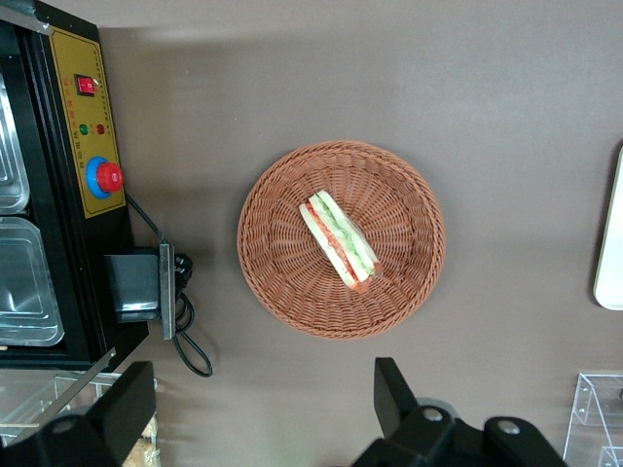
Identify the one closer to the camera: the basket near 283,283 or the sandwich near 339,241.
the sandwich
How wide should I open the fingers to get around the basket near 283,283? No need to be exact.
approximately 29 cm
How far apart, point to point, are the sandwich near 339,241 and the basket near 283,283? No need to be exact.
approximately 15 cm
